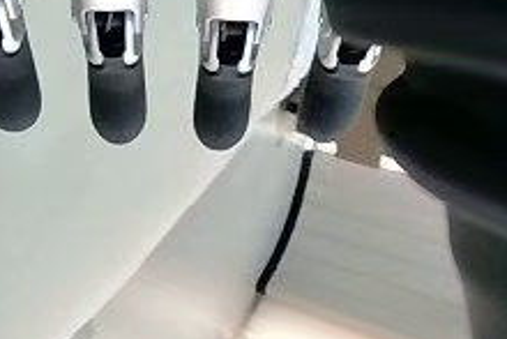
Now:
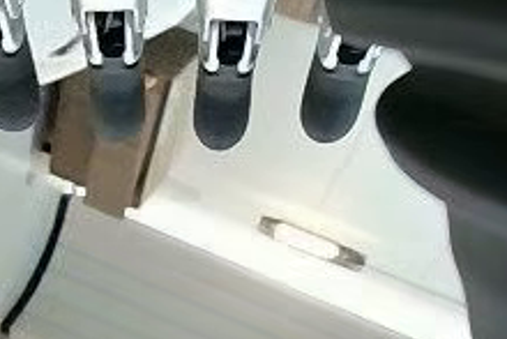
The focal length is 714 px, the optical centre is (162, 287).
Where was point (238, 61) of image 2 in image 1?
on the gripper
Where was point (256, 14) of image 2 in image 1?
on the gripper
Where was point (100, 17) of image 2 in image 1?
on the gripper
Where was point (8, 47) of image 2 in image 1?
on the gripper
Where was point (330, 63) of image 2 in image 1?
on the gripper
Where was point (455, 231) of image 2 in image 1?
on the gripper
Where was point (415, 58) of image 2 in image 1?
on the gripper
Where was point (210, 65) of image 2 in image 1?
on the gripper
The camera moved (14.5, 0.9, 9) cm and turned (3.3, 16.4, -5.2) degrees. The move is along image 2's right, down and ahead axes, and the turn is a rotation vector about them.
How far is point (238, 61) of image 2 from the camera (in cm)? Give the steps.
Match in image 1: it moves with the camera, so can't triangulate
Depth ≈ 15.7 cm
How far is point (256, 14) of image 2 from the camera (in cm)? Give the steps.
Match in image 1: it moves with the camera, so can't triangulate
Depth ≈ 14.3 cm
